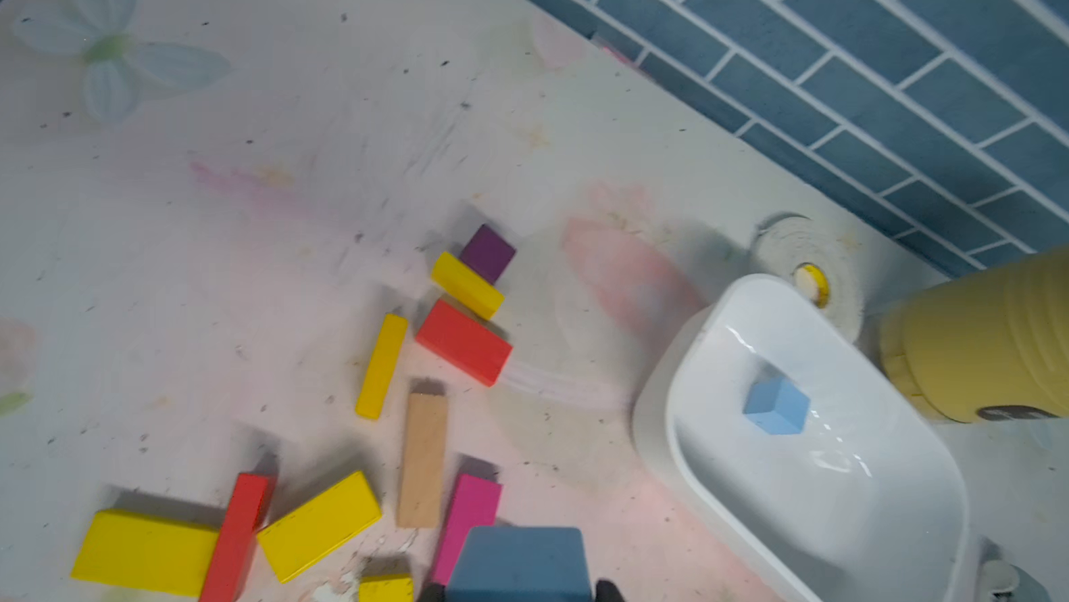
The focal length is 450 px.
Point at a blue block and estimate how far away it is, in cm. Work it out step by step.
Pixel: (778, 404)
Edges: (769, 433), (786, 379)
Size in pixels = √((786 − 769)² + (433 − 379)²) = 57 px
Physical size ≈ 4.3 cm
Distance from the camera = focal length × physical size / size in pixels = 450 × 4.3 / 57 = 33.9 cm
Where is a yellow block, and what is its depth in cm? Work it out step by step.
Pixel: (319, 527)
Edges: (306, 503), (334, 549)
Size in pixels = √((334 − 306)² + (549 − 503)²) = 54 px
Physical size ≈ 2.8 cm
Distance from the camera = focal length × physical size / size in pixels = 450 × 2.8 / 54 = 23.3 cm
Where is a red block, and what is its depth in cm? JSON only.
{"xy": [233, 550], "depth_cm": 23.5}
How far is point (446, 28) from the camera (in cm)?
38.2
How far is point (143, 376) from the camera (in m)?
0.262
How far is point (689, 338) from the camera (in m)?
0.317
